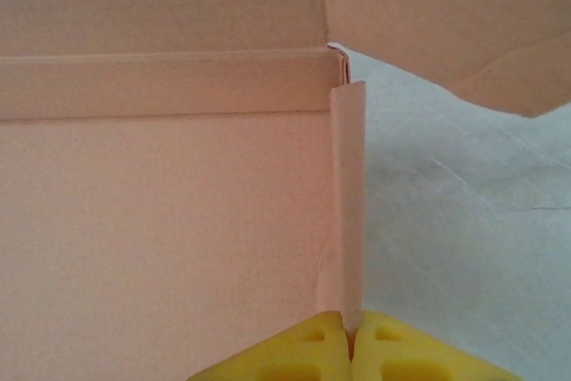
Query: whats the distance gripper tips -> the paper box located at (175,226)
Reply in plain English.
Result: The paper box located at (175,226) sits 6.2 cm from the gripper's fingertips.
